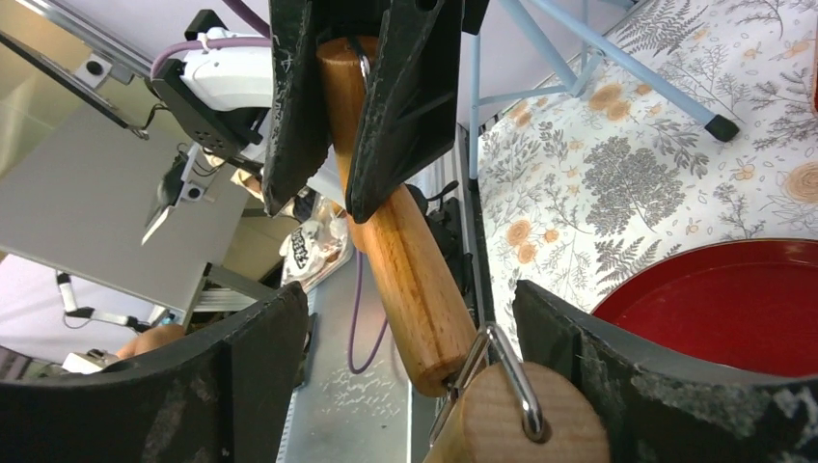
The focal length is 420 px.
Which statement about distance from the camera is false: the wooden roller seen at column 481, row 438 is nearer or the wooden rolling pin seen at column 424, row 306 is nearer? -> The wooden rolling pin is nearer.
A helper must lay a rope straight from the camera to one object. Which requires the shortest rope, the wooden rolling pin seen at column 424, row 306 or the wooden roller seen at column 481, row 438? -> The wooden roller.
